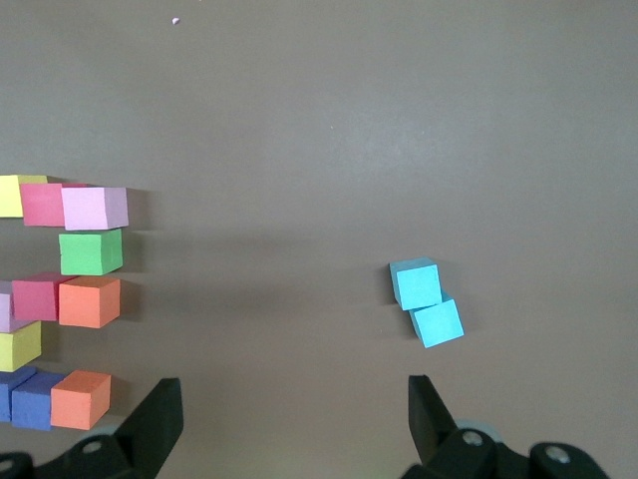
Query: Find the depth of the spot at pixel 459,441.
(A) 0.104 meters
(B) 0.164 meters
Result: A
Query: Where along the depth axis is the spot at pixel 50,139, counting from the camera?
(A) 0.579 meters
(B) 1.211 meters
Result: A
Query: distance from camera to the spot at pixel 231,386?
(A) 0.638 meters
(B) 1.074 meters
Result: A
